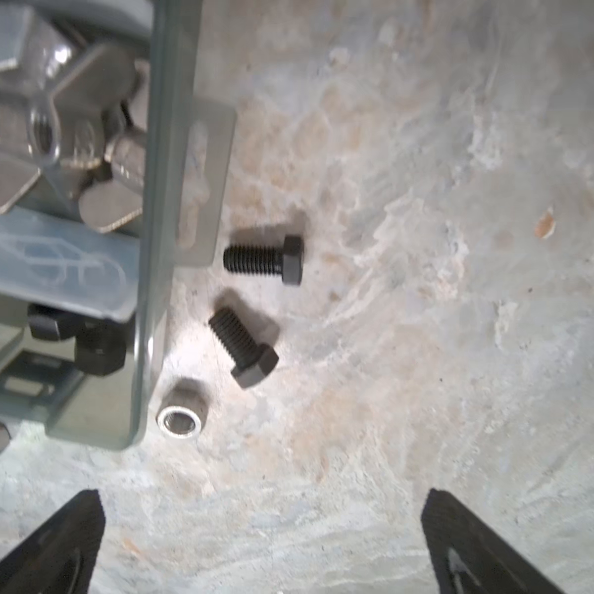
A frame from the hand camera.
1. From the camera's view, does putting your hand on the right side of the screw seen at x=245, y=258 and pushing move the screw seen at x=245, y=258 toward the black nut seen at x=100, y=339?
yes
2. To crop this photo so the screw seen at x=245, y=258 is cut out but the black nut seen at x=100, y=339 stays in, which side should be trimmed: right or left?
right
